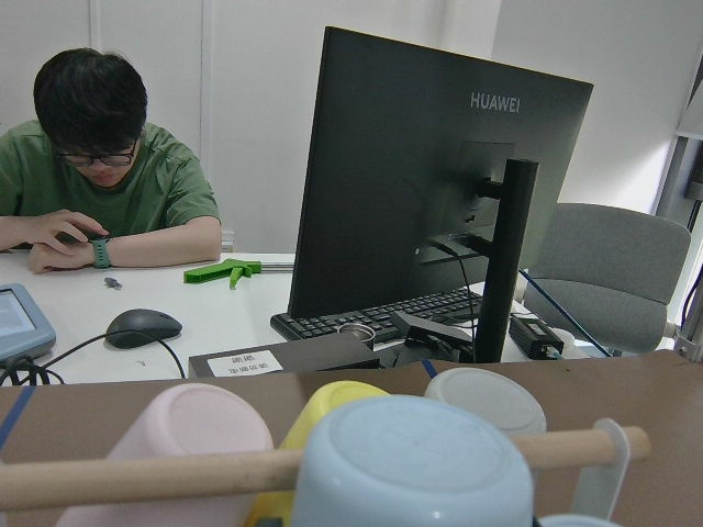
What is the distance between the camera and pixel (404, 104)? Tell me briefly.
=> Looks like 56.0 centimetres.
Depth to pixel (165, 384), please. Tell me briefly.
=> 49.8 centimetres or so.
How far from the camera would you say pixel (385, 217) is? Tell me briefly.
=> I'd say 60.7 centimetres.
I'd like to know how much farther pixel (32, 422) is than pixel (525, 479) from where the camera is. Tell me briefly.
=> By about 28.9 centimetres.
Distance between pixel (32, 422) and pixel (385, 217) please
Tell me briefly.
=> It comes to 40.4 centimetres.
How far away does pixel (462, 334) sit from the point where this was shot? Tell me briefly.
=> Approximately 82.8 centimetres.
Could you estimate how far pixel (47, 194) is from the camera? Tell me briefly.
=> Around 110.5 centimetres.
